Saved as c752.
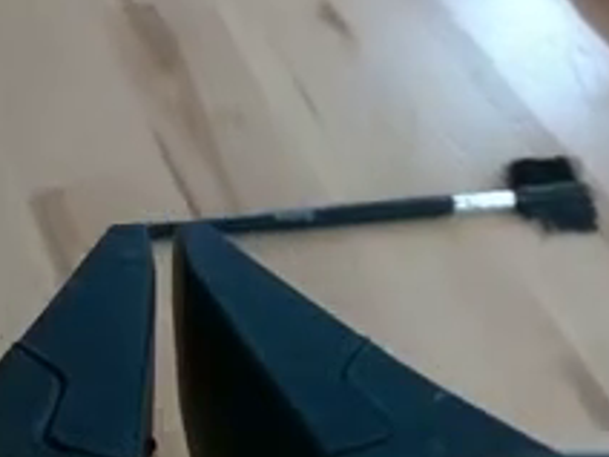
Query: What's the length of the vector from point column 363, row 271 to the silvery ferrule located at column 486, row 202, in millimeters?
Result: 50
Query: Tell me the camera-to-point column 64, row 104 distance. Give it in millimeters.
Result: 274
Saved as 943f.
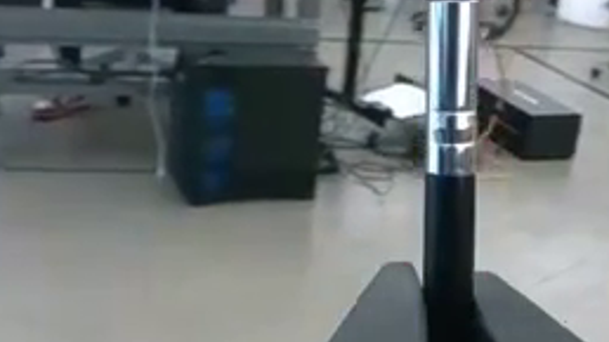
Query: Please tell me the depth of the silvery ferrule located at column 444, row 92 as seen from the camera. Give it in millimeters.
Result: 92
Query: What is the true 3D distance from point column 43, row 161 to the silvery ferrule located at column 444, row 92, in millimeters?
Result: 2820
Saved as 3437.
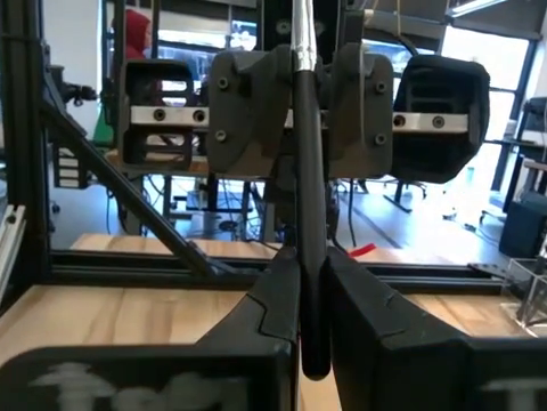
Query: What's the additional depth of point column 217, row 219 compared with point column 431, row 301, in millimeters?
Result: 2406
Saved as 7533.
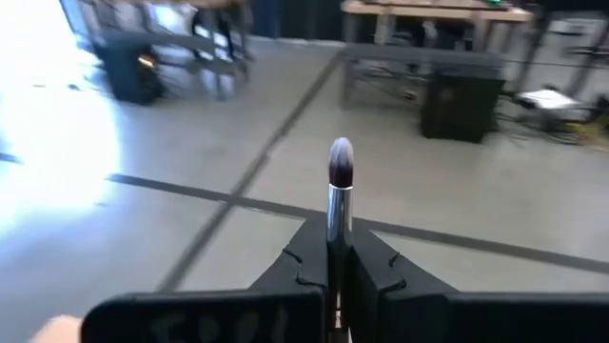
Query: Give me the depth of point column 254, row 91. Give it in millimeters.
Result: 3029
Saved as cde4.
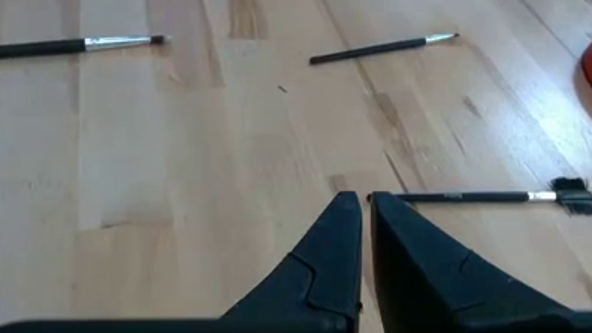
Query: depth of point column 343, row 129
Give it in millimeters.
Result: 309
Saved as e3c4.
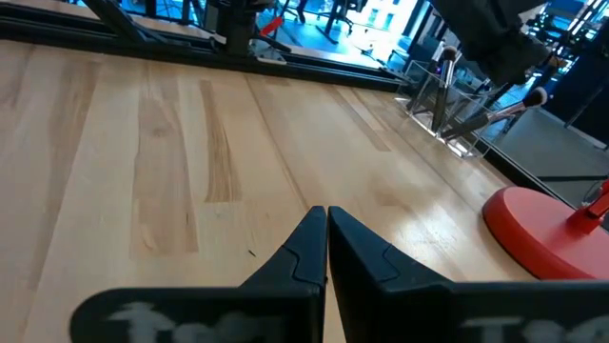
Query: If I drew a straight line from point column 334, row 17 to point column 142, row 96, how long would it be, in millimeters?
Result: 4680
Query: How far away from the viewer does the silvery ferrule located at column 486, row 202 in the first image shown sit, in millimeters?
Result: 302
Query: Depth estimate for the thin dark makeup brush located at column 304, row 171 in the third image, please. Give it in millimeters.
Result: 101
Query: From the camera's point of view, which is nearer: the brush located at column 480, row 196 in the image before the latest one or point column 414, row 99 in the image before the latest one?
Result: brush located at column 480, row 196 in the image before the latest one
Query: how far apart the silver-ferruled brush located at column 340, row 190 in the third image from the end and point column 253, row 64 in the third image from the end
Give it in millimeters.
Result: 3949
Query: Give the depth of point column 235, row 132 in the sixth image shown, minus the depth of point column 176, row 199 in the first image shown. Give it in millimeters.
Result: 78
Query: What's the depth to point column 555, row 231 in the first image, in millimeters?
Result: 308
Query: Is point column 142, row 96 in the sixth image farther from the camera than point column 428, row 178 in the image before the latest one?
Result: Yes
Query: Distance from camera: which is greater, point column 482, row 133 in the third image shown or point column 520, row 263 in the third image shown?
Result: point column 520, row 263 in the third image shown
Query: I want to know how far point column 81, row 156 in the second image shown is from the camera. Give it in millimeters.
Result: 2828
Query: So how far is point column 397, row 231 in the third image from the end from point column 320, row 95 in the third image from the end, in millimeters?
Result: 1811
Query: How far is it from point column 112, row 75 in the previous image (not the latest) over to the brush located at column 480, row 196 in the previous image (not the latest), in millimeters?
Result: 238
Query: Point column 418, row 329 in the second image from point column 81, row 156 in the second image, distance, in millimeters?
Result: 2860
